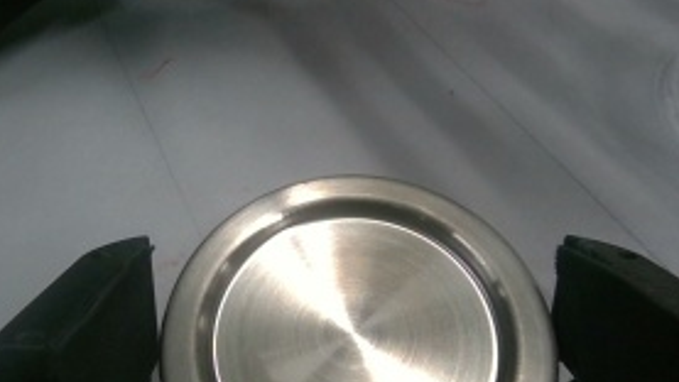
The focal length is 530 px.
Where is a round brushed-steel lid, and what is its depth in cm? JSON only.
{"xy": [359, 348], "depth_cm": 8.2}
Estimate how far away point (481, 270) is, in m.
0.087
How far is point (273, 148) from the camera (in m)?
0.147
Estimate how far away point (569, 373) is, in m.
0.094
